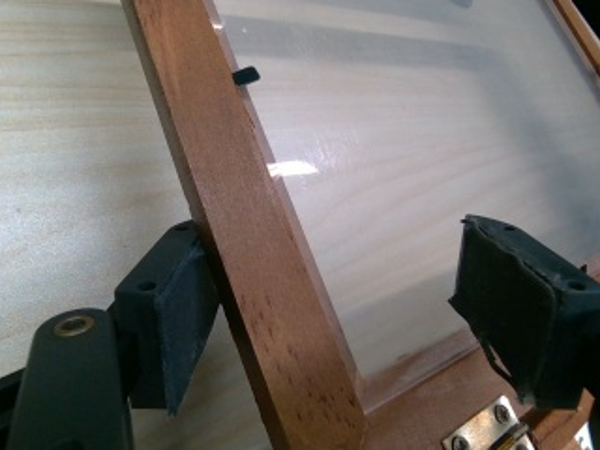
**From this vantage point, how far off is the point at x=120, y=323?**
6.6 cm

**Compute the depth of the point at x=349, y=377 in camera coordinates.**
7.5 cm

**Ranking the point at x=55, y=214 and the point at x=100, y=90 by distance from the camera, which comes out farther?**
The point at x=100, y=90

**I want to know how far the point at x=415, y=154 is from the camera.**
20.0 cm

